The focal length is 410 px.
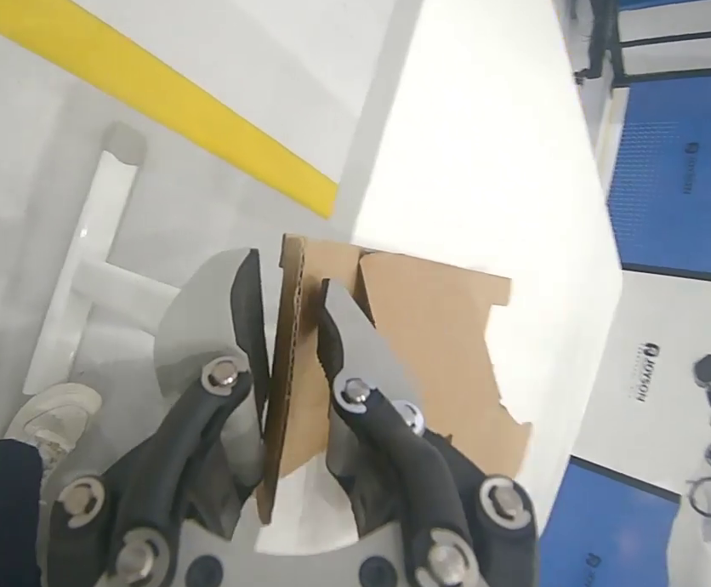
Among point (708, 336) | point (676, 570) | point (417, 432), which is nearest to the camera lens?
point (417, 432)

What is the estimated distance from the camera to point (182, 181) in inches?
27.83

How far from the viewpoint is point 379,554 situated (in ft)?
0.20

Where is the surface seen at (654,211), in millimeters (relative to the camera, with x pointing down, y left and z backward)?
(-594, -2158, -3155)

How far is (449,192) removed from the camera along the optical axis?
21.4 cm

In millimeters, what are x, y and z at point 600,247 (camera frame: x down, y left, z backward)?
(-68, -360, -641)

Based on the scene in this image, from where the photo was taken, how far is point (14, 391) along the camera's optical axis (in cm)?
54.3

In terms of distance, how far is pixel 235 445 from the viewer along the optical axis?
0.09 m

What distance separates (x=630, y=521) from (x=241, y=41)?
354.1 centimetres

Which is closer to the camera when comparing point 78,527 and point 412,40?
point 78,527

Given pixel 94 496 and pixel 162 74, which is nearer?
pixel 94 496

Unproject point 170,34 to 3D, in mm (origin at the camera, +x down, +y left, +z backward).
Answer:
(-448, 315, -647)

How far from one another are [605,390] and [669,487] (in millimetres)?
676

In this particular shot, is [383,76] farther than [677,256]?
No

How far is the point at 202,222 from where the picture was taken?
75.5 cm

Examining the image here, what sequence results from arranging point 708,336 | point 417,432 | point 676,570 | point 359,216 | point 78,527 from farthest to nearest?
point 708,336 → point 676,570 → point 359,216 → point 417,432 → point 78,527

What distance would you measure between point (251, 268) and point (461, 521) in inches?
3.36

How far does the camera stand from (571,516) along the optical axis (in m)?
3.08

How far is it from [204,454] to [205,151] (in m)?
0.77

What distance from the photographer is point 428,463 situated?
7.6 cm

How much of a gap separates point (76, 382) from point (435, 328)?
63.8cm

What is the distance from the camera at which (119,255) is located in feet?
2.09

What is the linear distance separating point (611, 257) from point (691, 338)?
2772mm
